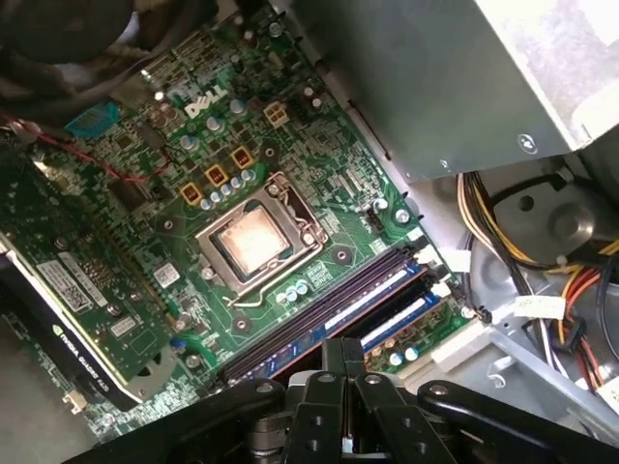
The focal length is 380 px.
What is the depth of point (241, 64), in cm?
21.7
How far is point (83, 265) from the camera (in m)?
0.188
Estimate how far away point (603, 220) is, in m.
0.240
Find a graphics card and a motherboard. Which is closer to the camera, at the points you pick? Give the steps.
Graphics card: pixel (78, 291), depth ~ 17.4 cm
Motherboard: pixel (146, 174), depth ~ 22.7 cm
Comparison: 17.4 < 22.7
Answer: graphics card
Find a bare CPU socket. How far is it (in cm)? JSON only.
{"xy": [253, 237], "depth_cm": 22.5}
